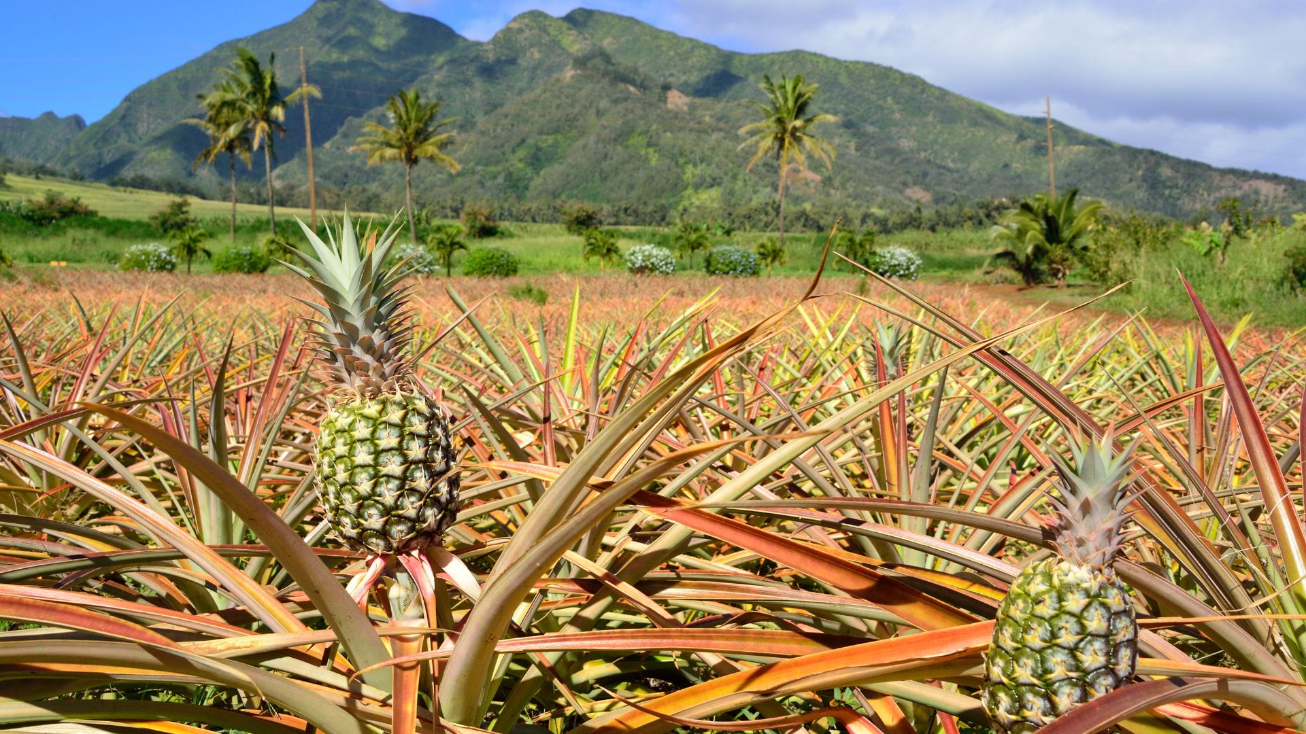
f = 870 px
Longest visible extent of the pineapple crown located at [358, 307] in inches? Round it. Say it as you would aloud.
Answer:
six inches
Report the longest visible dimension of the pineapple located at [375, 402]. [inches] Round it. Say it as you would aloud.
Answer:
twelve inches
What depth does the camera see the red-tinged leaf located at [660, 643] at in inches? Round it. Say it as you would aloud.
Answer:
twenty-nine inches
